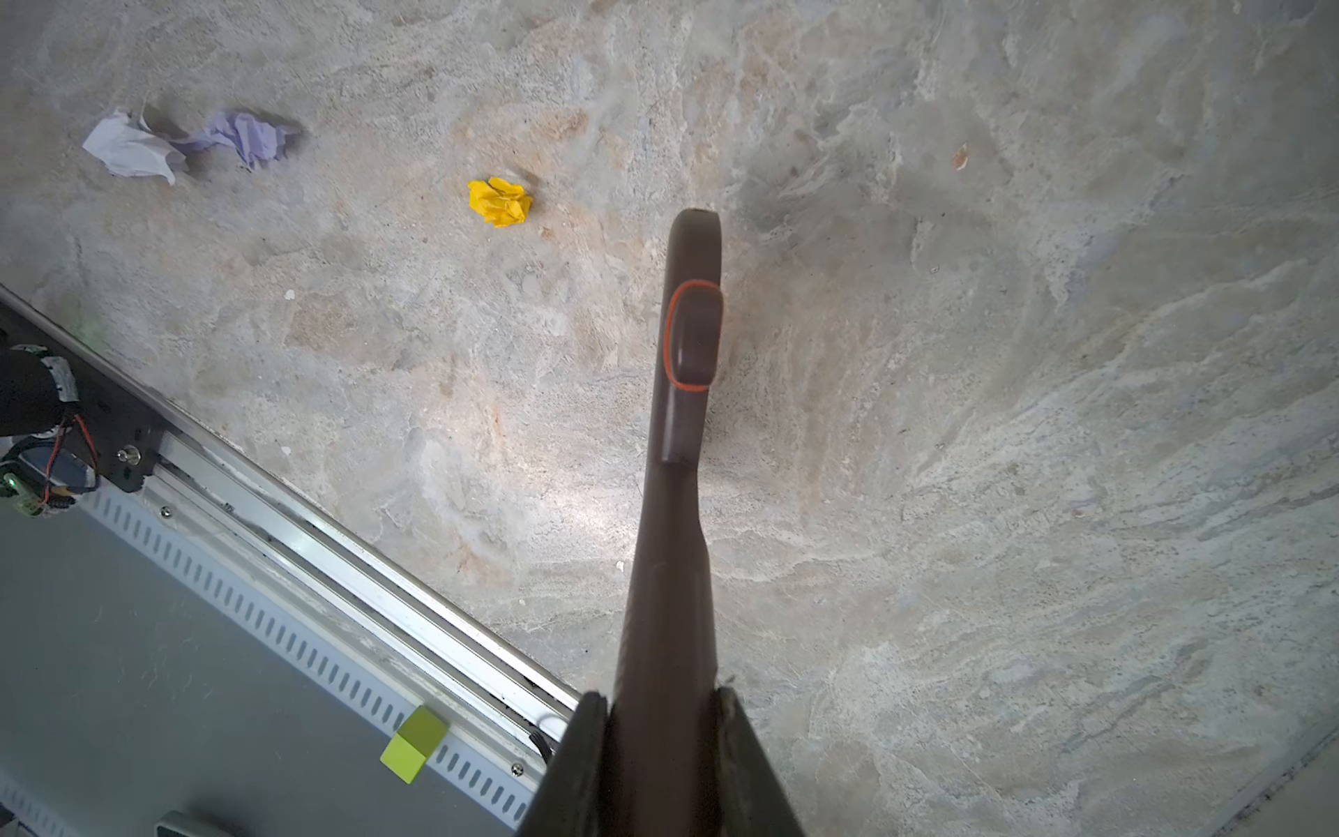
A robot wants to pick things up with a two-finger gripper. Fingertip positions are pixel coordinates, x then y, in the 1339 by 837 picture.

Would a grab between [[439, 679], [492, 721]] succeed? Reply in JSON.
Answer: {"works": false, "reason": "misses"}

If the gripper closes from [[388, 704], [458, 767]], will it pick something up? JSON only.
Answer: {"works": true}

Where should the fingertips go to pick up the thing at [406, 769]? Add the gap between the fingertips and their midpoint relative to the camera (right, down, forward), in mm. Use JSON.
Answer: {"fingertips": [[400, 711], [450, 754]], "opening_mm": 51, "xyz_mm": [-174, 207, 373]}

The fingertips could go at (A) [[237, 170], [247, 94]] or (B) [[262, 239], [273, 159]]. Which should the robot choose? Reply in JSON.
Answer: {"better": "A", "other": "finger_hits_object"}

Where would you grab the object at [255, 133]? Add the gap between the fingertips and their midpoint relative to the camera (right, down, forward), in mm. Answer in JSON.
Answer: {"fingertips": [[247, 186], [252, 101]], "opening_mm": 51, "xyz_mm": [-274, -201, 326]}

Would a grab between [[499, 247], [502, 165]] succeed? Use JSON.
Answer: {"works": true}

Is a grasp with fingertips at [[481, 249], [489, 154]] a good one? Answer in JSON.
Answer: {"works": true}

